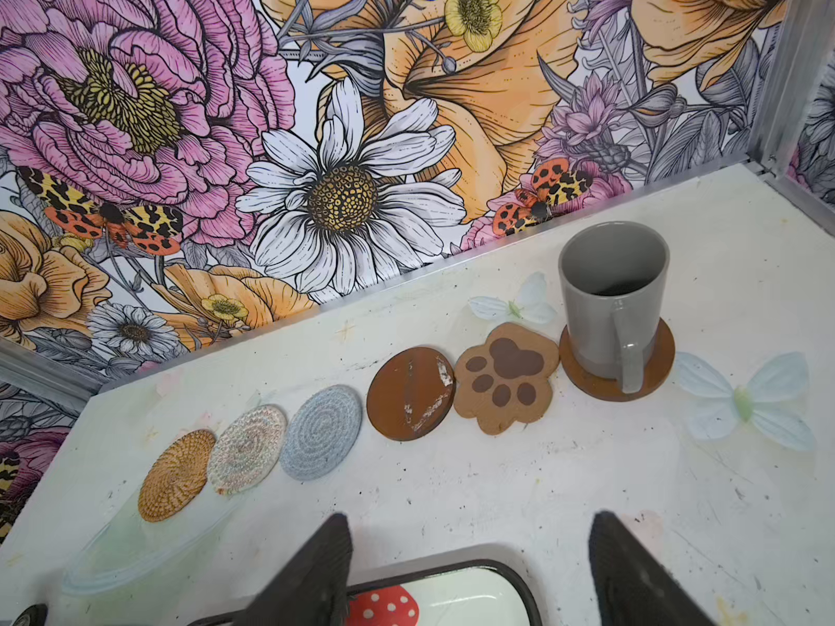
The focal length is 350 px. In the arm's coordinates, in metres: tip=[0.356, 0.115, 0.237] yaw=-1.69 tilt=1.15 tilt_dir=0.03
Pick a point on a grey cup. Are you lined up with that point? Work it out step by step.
Grey cup: at (610, 303)
Where the gripper would land if lowered straight down: (561, 590)
Offset right in the picture ~ 0.074 m
Offset up in the picture ~ 0.153 m
Picture right, in the arm's axes = (cos(yaw), sin(yaw)) = (cos(-1.69), sin(-1.69)) = (-0.119, -0.993)
Picture up, in the arm's axes = (-sin(yaw), cos(yaw)) = (0.993, -0.119)
Move = offset right * picture right + offset up * picture up = 0.074 * (-0.119, -0.993) + 0.153 * (0.993, -0.119) = (0.143, -0.092) m
New position = tip + move = (0.356, 0.115) + (0.143, -0.092) = (0.499, 0.023) m
Distance to move = sqrt(0.143**2 + (-0.092)**2) = 0.170 m
Lined up (within 0.02 m)? 0.170 >= 0.02, so no
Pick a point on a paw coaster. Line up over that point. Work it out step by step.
Paw coaster: at (504, 380)
Where the gripper would land if lowered straight down: (561, 590)
Offset right in the picture ~ -0.031 m
Offset up in the picture ~ 0.177 m
Picture right, in the arm's axes = (cos(yaw), sin(yaw)) = (cos(-1.69), sin(-1.69)) = (-0.119, -0.993)
Picture up, in the arm's axes = (-sin(yaw), cos(yaw)) = (0.993, -0.119)
Move = offset right * picture right + offset up * picture up = -0.031 * (-0.119, -0.993) + 0.177 * (0.993, -0.119) = (0.179, 0.010) m
New position = tip + move = (0.356, 0.115) + (0.179, 0.010) = (0.535, 0.125) m
Distance to move = sqrt(0.179**2 + 0.010**2) = 0.179 m
Lined up before the move (within 0.02 m)? 0.179 >= 0.02, so no
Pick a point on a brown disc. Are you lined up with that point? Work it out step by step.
Brown disc: at (410, 393)
Where the gripper would land if lowered straight down: (561, 590)
Offset right in the picture ~ -0.141 m
Offset up in the picture ~ 0.178 m
Picture right, in the arm's axes = (cos(yaw), sin(yaw)) = (cos(-1.69), sin(-1.69)) = (-0.119, -0.993)
Picture up, in the arm's axes = (-sin(yaw), cos(yaw)) = (0.993, -0.119)
Move = offset right * picture right + offset up * picture up = -0.141 * (-0.119, -0.993) + 0.178 * (0.993, -0.119) = (0.194, 0.119) m
New position = tip + move = (0.356, 0.115) + (0.194, 0.119) = (0.550, 0.234) m
Distance to move = sqrt(0.194**2 + 0.119**2) = 0.228 m
Lined up (within 0.02 m)? 0.228 >= 0.02, so no
